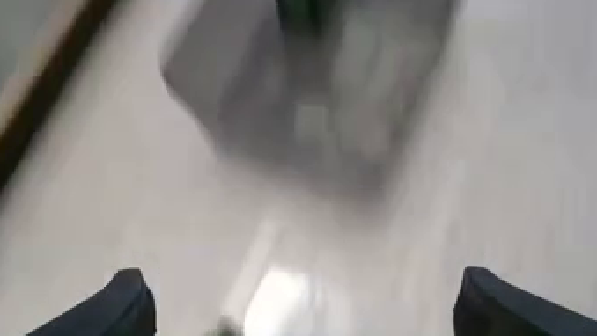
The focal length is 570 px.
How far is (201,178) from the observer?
0.400 m

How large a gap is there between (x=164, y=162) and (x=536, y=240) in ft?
0.829

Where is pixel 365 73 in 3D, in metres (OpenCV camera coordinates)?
(0.047, -0.068, 0.421)

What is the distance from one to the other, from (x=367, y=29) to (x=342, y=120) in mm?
77

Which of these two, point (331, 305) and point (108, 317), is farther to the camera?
point (331, 305)

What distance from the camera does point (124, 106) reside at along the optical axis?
0.427m

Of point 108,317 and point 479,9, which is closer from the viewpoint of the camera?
point 108,317

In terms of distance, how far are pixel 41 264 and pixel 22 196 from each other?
0.057 m

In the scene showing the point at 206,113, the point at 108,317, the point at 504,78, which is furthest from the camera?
the point at 504,78

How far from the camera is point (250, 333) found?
0.357 metres

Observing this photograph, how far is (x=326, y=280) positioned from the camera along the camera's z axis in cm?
36.7

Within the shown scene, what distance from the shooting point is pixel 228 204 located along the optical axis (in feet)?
1.283

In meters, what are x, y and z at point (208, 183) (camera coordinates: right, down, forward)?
(-0.064, 0.012, 0.398)

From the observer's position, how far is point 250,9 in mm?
432

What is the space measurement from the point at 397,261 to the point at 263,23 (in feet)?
0.679

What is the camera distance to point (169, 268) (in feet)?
1.237

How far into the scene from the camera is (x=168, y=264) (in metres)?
0.378

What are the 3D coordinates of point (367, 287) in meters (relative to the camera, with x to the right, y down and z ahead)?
(0.043, 0.076, 0.363)

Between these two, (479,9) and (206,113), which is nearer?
(206,113)

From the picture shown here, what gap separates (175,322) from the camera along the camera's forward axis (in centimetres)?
36.3

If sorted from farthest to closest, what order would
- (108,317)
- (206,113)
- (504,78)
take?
1. (504,78)
2. (206,113)
3. (108,317)

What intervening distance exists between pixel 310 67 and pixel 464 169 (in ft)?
0.430

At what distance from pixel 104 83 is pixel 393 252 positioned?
0.826ft
